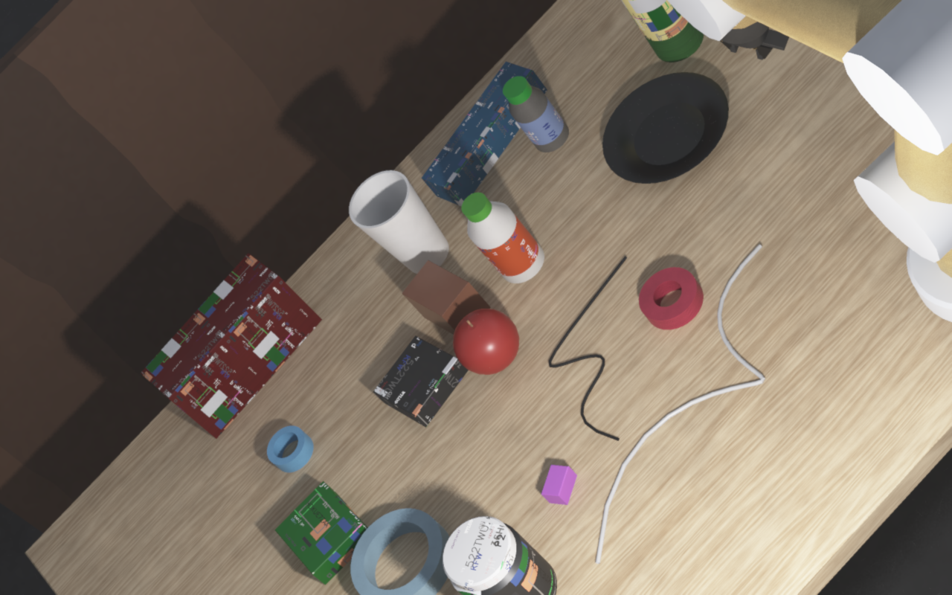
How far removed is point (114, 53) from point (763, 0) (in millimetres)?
906

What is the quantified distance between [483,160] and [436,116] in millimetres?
384

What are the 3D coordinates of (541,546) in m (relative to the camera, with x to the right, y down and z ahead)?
(0.066, 0.248, 1.978)

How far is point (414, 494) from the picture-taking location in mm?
2089

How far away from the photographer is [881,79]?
58.92 inches

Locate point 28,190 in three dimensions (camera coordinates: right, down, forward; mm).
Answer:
(-527, -126, 2333)

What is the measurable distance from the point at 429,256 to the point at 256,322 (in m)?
0.208

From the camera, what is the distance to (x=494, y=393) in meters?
2.111

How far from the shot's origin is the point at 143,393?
2.579 meters

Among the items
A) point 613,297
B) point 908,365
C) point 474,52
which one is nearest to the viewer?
point 908,365

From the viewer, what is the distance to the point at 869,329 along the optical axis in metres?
1.933

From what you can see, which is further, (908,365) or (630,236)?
(630,236)

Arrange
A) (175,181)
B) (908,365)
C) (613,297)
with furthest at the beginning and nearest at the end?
(175,181)
(613,297)
(908,365)

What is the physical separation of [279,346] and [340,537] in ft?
0.949

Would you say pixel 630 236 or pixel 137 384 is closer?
pixel 630 236

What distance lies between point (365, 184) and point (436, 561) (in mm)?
454

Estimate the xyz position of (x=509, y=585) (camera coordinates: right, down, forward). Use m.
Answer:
(0.032, 0.273, 1.873)

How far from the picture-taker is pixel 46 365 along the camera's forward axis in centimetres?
246.7

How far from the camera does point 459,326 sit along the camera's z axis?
82.72 inches

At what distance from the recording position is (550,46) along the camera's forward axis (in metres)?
2.354

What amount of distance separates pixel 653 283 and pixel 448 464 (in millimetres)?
288

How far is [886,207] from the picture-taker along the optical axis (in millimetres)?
1789

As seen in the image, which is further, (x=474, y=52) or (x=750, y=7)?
(x=474, y=52)
